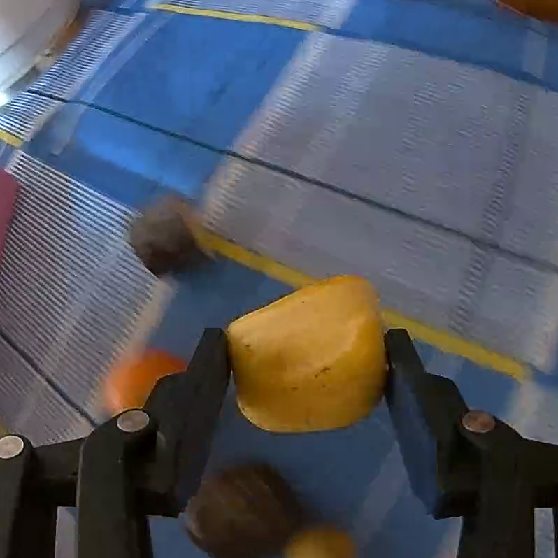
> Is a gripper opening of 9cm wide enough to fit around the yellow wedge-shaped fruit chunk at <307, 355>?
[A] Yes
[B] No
[A]
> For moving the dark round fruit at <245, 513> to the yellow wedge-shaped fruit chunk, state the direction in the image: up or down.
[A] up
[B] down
[A]
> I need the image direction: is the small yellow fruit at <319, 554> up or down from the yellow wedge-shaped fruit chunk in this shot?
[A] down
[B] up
[A]
